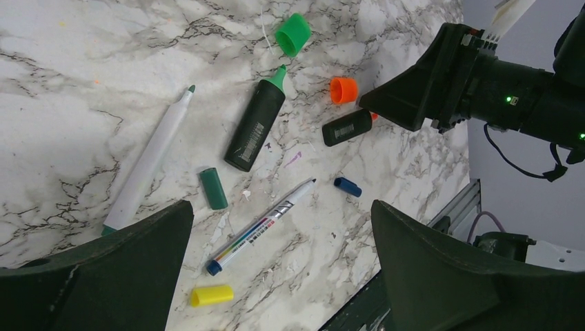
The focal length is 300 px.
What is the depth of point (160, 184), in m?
0.200
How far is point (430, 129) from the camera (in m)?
0.523
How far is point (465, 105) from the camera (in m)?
0.285
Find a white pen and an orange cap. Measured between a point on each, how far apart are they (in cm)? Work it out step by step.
White pen: at (127, 203), depth ≈ 17.9 cm
Orange cap: at (344, 89), depth ≈ 31.4 cm
Offset across the image ≈ 18.5 cm
Depth offset = 31.4 - 17.9 = 13.5 cm
Total distance = √(offset across the image² + depth offset²) = √(18.5² + 13.5²) = 22.9 cm
